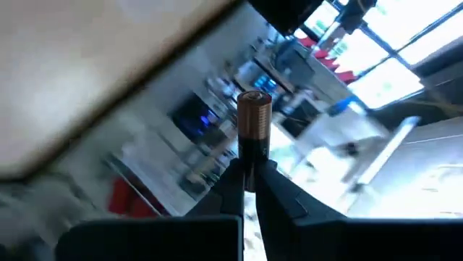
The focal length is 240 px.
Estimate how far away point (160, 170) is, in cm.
357.6
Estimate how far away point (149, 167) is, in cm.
351.8
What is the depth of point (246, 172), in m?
0.10
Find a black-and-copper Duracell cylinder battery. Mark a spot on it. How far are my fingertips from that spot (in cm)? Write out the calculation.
Where the fingertips would meet: at (254, 170), depth ≈ 10.9 cm
Black-and-copper Duracell cylinder battery: at (255, 100), depth ≈ 9.7 cm
Ahead = object depth − fingertip depth = 9.7 − 10.9 = -1.2 cm
Right of the fingertips ≈ -0.1 cm
Down from the fingertips ≈ -3.1 cm
Distance = √(ahead² + right² + down²) = √((-1.2)² + (-0.1)² + (-3.1)²) = 3.3 cm
